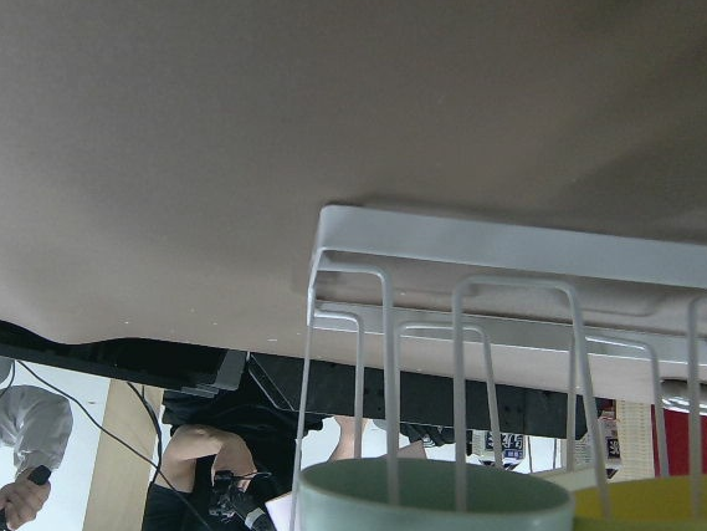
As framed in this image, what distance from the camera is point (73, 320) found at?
399 millimetres

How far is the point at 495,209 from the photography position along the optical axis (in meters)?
0.17

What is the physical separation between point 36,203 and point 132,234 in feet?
0.12

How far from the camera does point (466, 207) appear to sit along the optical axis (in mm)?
173

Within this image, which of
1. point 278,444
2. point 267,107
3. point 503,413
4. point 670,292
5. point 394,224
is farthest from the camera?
point 278,444

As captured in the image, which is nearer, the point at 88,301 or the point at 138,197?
the point at 138,197

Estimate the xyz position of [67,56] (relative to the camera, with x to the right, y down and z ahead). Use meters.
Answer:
(-0.058, -0.043, 0.117)

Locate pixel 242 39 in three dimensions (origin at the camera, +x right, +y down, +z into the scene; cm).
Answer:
(-2.1, -4.2, 10.9)

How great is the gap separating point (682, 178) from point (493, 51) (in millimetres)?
71

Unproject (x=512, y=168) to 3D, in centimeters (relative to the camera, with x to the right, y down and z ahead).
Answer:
(4.0, -2.5, 14.9)

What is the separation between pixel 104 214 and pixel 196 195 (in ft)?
0.15

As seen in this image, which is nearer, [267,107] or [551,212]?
[267,107]

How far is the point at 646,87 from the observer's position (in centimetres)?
11.4

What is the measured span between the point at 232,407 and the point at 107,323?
116.7 cm

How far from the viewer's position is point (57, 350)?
0.49m

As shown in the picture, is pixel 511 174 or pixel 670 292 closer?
pixel 511 174

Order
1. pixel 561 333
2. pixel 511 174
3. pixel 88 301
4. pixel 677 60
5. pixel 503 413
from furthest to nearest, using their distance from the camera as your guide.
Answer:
pixel 503 413
pixel 88 301
pixel 561 333
pixel 511 174
pixel 677 60

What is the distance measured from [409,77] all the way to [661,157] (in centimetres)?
6.6

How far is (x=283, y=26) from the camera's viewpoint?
0.10m

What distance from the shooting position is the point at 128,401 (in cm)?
100.4

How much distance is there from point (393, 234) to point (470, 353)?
27.3 cm

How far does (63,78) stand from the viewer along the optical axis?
0.12 m

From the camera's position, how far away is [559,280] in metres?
0.22
